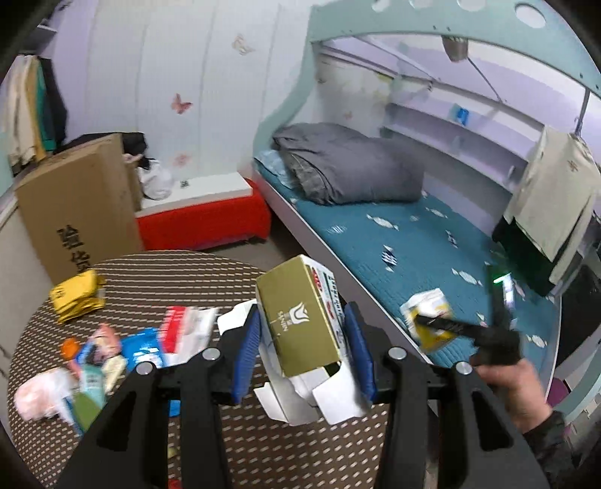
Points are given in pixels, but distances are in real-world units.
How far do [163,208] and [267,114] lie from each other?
2.874ft

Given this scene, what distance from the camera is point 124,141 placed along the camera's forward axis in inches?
31.93

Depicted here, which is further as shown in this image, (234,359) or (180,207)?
(180,207)

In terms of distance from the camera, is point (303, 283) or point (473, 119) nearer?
point (303, 283)

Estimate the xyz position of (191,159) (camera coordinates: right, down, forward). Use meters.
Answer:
(-0.701, -0.580, 1.260)

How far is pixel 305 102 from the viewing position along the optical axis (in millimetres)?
1368

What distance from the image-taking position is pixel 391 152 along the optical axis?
1.22m

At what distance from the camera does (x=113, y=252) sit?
2.221ft

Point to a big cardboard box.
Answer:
(79, 211)

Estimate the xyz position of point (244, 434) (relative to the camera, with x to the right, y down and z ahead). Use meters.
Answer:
(-0.056, 0.177, 0.166)

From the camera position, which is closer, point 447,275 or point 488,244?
point 447,275

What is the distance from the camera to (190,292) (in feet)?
0.96

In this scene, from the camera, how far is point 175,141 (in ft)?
3.72

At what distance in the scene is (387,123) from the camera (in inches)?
67.94

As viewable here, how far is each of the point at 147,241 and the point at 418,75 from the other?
2256 millimetres

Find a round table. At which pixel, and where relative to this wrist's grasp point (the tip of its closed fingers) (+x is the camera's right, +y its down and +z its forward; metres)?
(240, 444), offset (-0.058, 0.149, 0.026)

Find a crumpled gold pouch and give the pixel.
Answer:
(77, 297)

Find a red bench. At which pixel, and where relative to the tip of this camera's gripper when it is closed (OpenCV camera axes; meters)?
(205, 222), offset (-0.536, -0.193, 1.064)

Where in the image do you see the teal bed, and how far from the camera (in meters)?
(421, 241), 1.026 meters

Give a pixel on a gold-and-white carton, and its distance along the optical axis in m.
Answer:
(301, 320), 0.093 m

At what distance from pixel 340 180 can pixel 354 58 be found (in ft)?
3.64

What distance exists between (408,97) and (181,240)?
201.1cm

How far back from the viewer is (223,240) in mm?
1337
